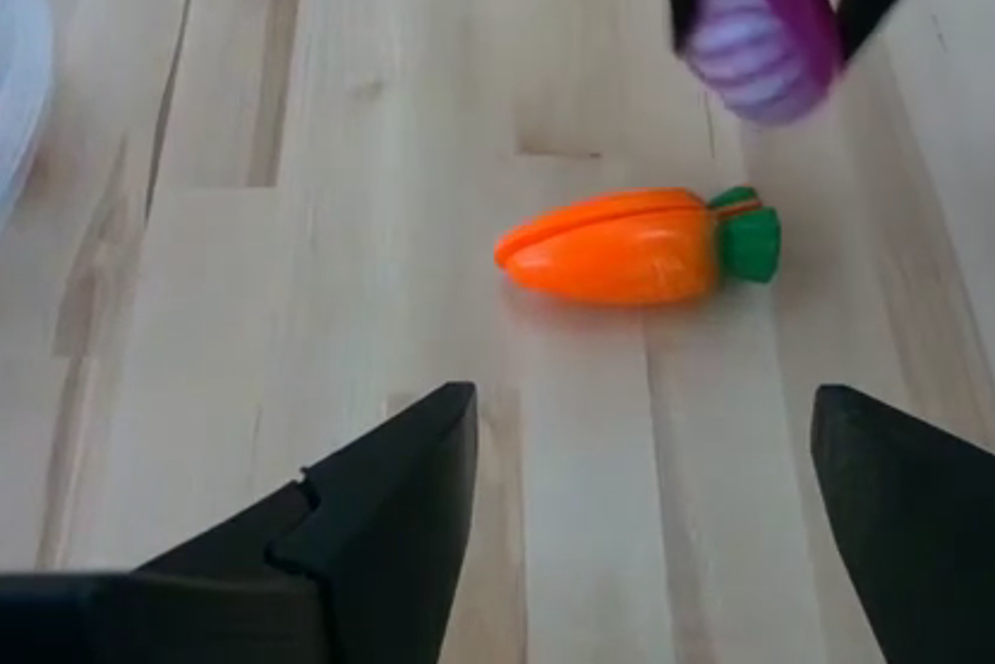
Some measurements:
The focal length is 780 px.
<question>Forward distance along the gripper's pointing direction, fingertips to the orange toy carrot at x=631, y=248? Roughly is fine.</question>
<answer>about 14cm</answer>
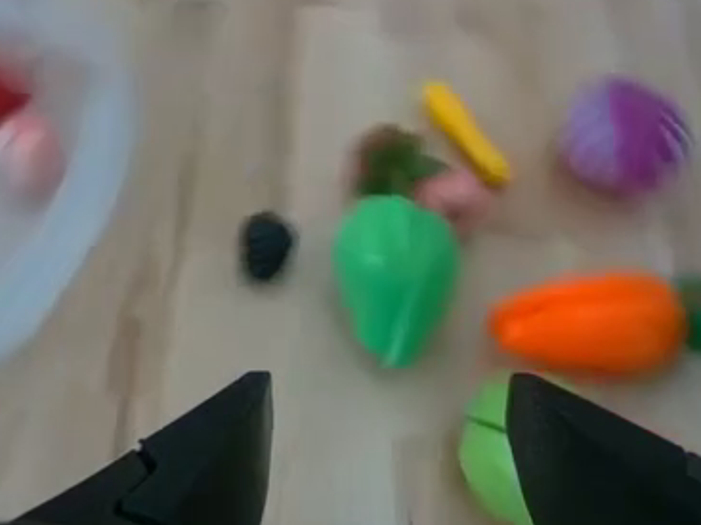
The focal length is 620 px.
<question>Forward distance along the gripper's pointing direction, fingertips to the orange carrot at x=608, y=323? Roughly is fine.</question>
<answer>about 11cm</answer>
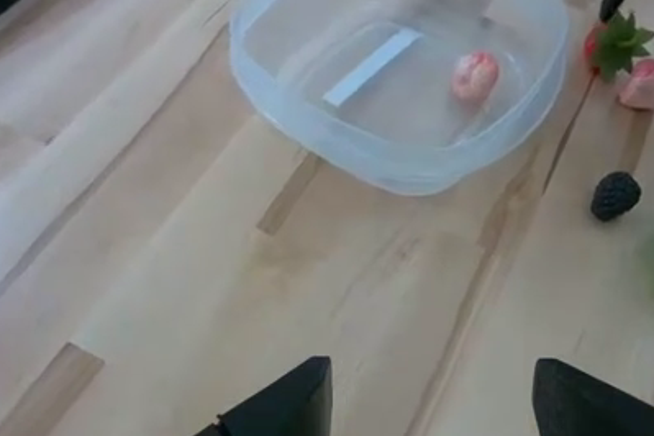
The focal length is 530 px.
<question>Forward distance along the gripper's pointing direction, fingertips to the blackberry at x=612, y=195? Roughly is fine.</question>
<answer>about 19cm</answer>
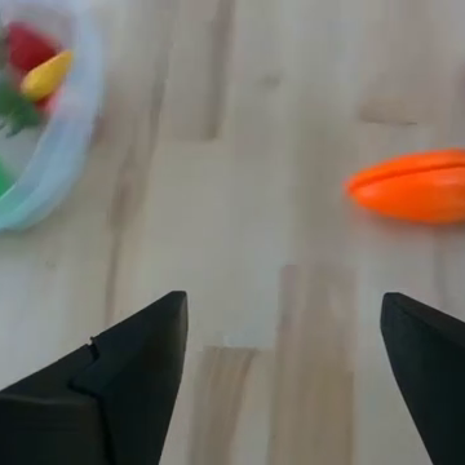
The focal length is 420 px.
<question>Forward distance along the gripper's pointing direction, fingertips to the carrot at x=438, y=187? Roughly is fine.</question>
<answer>about 11cm</answer>
